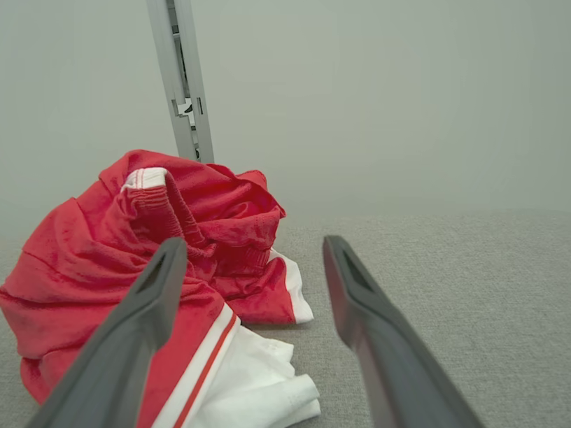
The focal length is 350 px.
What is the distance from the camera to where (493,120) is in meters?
0.733

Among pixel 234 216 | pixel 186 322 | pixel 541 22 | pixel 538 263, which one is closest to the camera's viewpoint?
pixel 186 322

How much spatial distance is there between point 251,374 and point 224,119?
603 millimetres

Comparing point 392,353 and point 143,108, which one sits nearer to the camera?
point 392,353

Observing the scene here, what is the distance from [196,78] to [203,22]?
0.336 ft

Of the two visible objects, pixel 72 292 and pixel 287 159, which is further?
pixel 287 159

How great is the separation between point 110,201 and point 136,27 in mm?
592

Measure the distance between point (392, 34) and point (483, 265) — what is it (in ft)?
1.610

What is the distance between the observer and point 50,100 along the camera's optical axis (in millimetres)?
692

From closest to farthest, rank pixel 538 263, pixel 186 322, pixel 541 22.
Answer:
pixel 186 322 → pixel 538 263 → pixel 541 22

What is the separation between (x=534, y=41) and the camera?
0.674 metres

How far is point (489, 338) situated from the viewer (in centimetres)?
26.6

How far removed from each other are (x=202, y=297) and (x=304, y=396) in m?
0.082

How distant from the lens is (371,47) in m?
0.670

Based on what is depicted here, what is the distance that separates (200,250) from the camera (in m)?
0.256

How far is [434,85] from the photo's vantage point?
0.702m

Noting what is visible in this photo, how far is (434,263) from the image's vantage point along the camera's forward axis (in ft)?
1.157

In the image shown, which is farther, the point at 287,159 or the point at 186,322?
the point at 287,159

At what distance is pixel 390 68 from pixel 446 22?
0.116 m

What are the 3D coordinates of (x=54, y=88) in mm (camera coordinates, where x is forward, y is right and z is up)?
(682, -490, 269)

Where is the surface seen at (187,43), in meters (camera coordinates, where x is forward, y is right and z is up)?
(0.658, -0.190, 0.332)

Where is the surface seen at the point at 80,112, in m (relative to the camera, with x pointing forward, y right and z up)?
(0.704, -0.443, 0.222)

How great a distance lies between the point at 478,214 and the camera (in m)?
0.460
